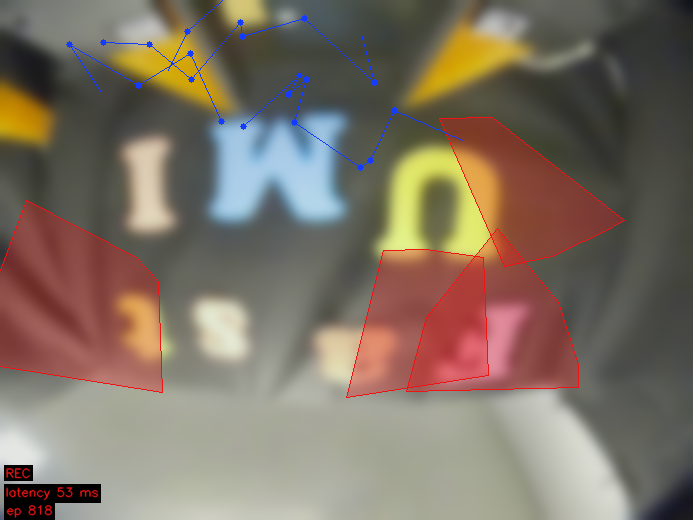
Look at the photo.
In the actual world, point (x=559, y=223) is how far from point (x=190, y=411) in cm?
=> 259.0 centimetres
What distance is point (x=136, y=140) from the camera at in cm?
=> 69.0 centimetres
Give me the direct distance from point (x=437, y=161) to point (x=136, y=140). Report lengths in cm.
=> 85.9 centimetres
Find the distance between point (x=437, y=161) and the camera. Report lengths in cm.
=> 72.8 centimetres
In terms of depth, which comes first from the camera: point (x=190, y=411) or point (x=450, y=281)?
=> Point (x=450, y=281)
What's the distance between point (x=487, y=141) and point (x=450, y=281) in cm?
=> 45.8 centimetres
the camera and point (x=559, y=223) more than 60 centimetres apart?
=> Yes
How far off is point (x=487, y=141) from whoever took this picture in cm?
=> 71.0 centimetres
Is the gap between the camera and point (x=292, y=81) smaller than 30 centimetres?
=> No
